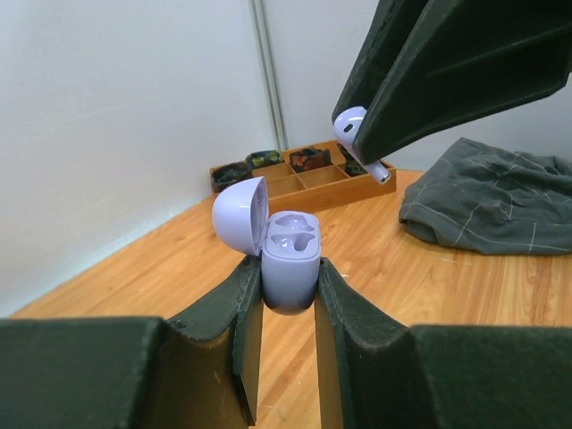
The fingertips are 22 cm off the table.
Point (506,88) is 27 cm above the table.
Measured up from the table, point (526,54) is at 28 cm.
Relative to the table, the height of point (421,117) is 27 cm.
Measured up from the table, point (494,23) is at 30 cm.
